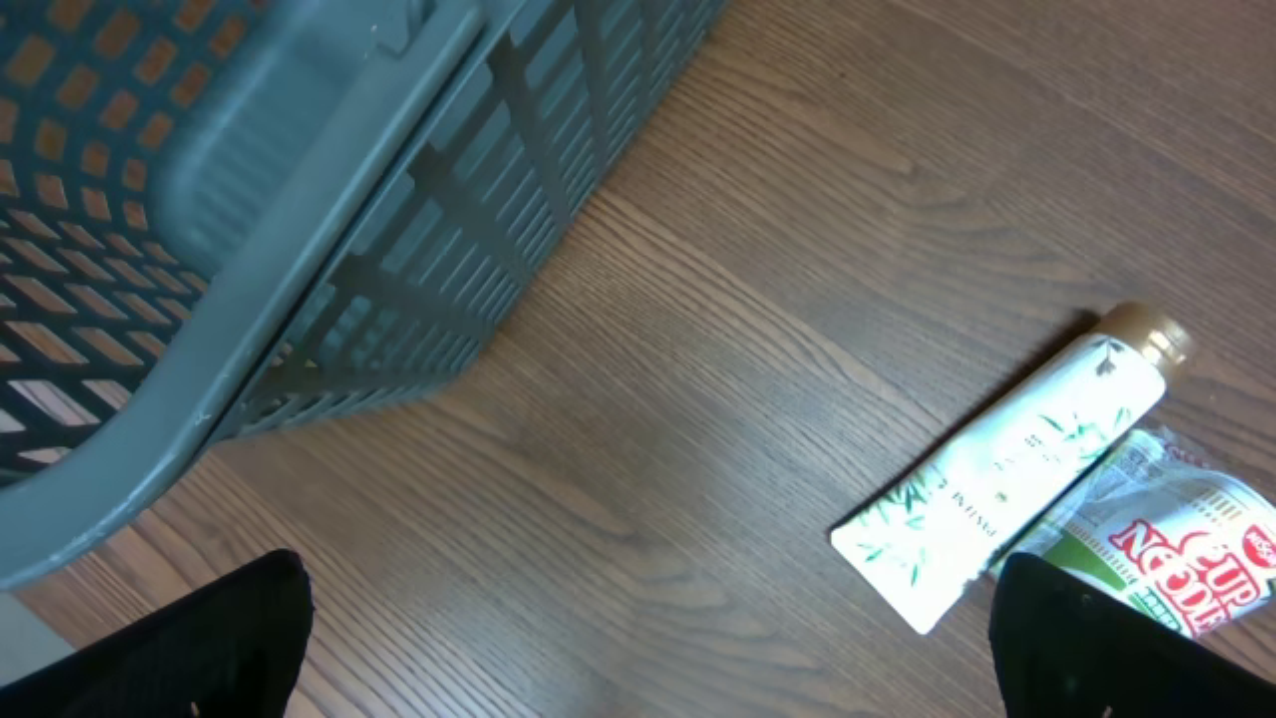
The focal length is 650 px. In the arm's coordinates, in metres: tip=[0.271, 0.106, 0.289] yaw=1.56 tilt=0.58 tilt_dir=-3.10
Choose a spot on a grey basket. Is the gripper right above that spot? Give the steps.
Grey basket: pixel (304, 170)
Where the gripper would land: (653, 475)
Error right in the image ≈ -0.074 m
Error up in the image ≈ 0.079 m
Image right, in the arm's axes = (cos(yaw), sin(yaw)) = (cos(1.56), sin(1.56)) = (0.011, 1.000)
Image up, in the arm's axes = (-sin(yaw), cos(yaw)) = (-1.000, 0.011)
Move = error right × image right + error up × image up = -0.074 × (0.011, 1.000) + 0.079 × (-1.000, 0.011) = (-0.080, -0.073) m
New position = tip + move = (0.271, 0.106) + (-0.080, -0.073) = (0.191, 0.033) m
Distance to move = √((-0.080)² + (-0.073)²) = 0.108 m
Lined up (within 0.02 m)? 0.108 ≥ 0.02, so no
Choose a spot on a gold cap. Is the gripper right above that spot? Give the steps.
Gold cap: pixel (1137, 322)
Where the gripper would land: (653, 475)
Error right in the image ≈ 0.262 m
Error up in the image ≈ 0.088 m
Image right, in the arm's axes = (cos(yaw), sin(yaw)) = (cos(1.56), sin(1.56)) = (0.011, 1.000)
Image up, in the arm's axes = (-sin(yaw), cos(yaw)) = (-1.000, 0.011)
Move = error right × image right + error up × image up = 0.262 × (0.011, 1.000) + 0.088 × (-1.000, 0.011) = (-0.085, 0.263) m
New position = tip + move = (0.271, 0.106) + (-0.085, 0.263) = (0.186, 0.369) m
Distance to move = √((-0.085)² + 0.263²) = 0.276 m
Lined up (within 0.02 m)? 0.276 ≥ 0.02, so no
